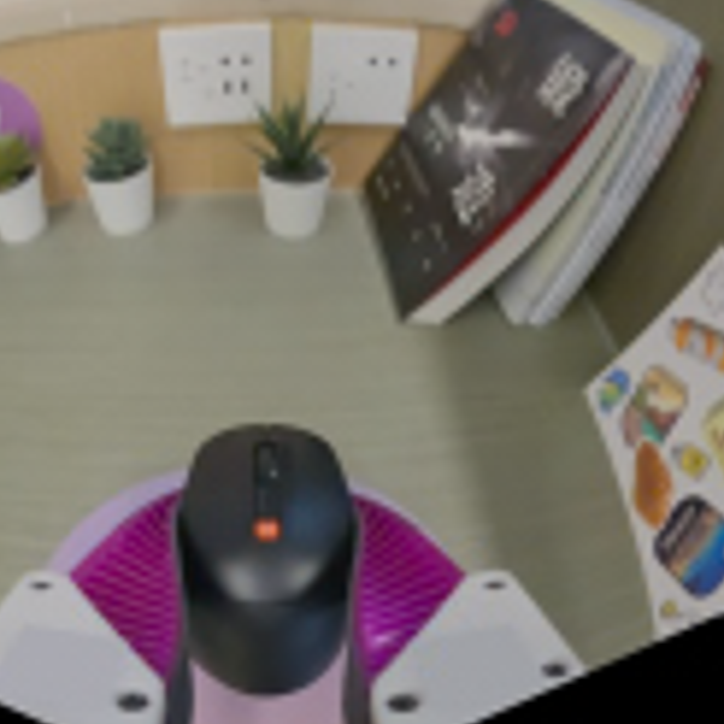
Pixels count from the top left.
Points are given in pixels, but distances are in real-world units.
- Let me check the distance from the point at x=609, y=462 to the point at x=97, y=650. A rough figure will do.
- 336 millimeters
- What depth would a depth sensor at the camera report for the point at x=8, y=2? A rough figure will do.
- 259 millimeters
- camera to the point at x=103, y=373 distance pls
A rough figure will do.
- 315 millimeters
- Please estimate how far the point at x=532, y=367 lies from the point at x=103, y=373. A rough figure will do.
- 306 millimeters
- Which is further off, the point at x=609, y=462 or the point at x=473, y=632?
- the point at x=609, y=462
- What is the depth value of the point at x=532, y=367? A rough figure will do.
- 372 millimeters
